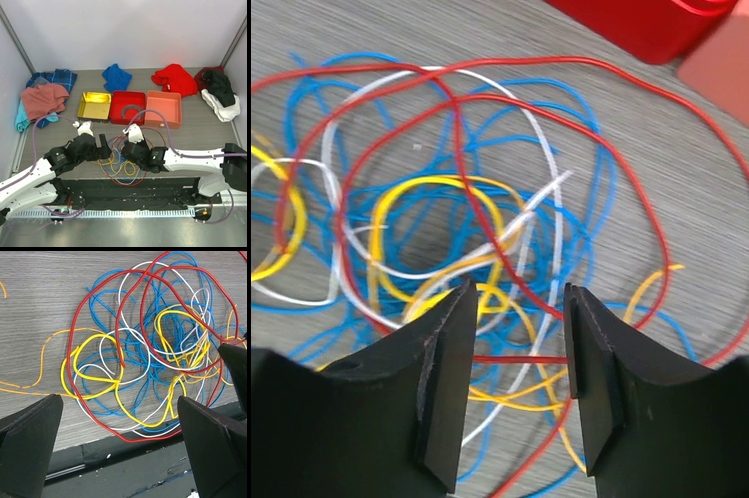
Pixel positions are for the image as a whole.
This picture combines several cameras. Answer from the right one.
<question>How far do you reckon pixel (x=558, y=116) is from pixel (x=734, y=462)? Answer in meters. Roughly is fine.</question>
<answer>~0.22 meters</answer>
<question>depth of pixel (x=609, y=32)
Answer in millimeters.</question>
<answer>~233 millimeters</answer>
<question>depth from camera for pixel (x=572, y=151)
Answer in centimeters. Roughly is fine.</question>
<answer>~24 centimeters</answer>
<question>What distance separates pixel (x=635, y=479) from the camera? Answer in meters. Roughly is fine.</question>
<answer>~0.07 meters</answer>
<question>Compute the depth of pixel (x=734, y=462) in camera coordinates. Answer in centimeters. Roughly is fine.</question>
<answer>~4 centimeters</answer>
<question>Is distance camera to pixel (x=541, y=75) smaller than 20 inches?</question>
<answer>yes</answer>
